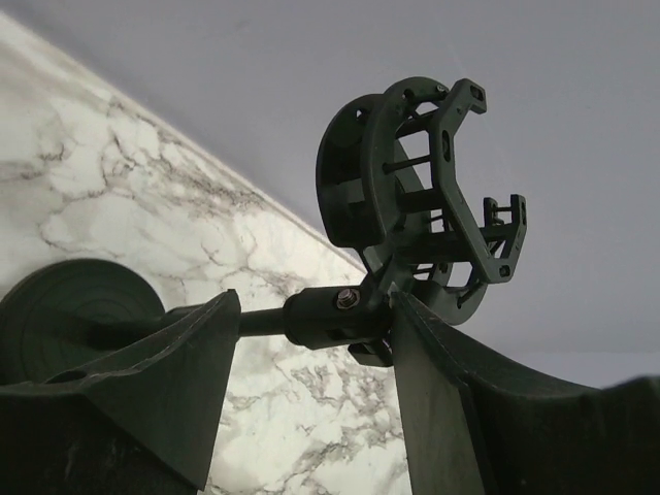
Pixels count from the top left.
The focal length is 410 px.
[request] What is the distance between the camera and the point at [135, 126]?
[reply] Approximately 33.0 centimetres.
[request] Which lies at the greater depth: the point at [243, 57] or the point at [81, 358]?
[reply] The point at [243, 57] lies farther out.
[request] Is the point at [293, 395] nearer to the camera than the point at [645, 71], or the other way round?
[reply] The point at [645, 71], I think.
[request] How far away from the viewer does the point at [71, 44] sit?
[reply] About 29.3 centimetres.
